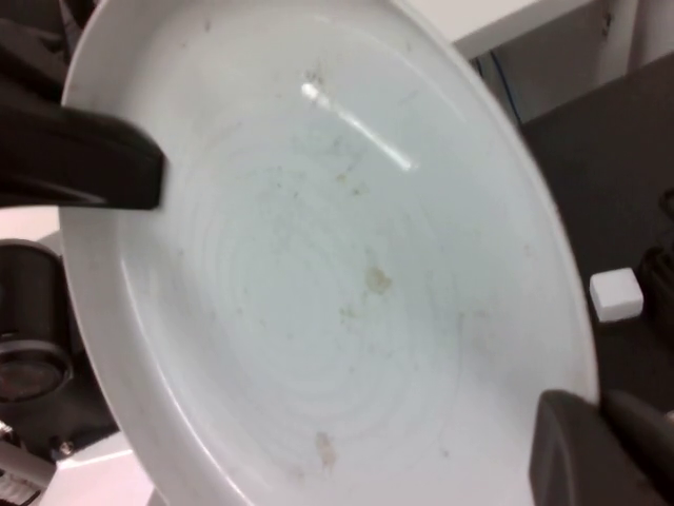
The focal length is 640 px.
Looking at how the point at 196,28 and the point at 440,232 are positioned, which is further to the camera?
the point at 196,28

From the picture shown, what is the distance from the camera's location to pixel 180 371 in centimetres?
23.6

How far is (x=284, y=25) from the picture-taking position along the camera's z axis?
154mm

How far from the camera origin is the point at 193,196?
8.05 inches

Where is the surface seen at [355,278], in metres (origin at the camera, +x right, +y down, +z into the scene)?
(0.005, 0.003, 0.170)

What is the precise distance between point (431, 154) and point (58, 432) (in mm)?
412

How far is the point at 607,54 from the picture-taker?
0.881 metres

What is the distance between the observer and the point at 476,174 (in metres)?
0.133

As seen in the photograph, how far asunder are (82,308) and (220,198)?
0.079 m

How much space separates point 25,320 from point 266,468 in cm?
25.7

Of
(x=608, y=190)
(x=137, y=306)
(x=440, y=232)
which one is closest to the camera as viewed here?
(x=440, y=232)

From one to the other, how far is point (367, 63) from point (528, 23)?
60.7 cm

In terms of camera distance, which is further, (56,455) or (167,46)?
(56,455)

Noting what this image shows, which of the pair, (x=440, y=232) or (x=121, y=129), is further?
(x=121, y=129)

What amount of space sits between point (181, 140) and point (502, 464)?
0.132 metres

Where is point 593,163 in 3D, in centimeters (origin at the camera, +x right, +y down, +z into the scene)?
(26.0, -10.4, 64.8)

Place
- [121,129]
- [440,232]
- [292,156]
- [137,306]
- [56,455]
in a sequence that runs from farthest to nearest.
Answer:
[56,455] → [137,306] → [121,129] → [292,156] → [440,232]

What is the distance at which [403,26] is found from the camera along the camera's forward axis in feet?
0.424

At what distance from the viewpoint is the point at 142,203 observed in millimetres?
215

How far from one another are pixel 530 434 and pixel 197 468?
0.132 metres

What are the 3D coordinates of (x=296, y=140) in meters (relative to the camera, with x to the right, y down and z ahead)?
(-0.010, -0.034, 0.170)

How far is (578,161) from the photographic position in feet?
2.146

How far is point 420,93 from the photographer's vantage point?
0.443 feet
